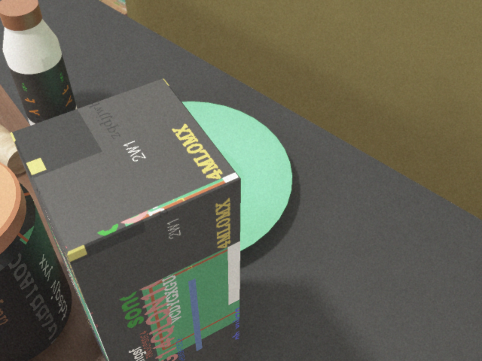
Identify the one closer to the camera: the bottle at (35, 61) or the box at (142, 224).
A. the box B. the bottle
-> A
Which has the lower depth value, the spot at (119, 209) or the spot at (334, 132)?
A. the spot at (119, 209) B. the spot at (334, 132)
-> A
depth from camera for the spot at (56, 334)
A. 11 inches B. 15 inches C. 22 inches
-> B
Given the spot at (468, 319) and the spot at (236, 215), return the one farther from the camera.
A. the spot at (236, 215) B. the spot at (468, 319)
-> B
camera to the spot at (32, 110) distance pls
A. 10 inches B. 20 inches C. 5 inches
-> B
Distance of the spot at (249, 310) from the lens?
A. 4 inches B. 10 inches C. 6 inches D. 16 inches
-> D
